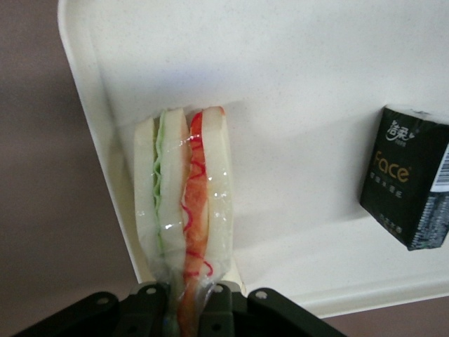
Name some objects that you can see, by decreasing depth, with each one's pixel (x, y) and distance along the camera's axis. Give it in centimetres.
white tray: [302, 87]; 16.1 cm
black tissue pack: [405, 189]; 15.0 cm

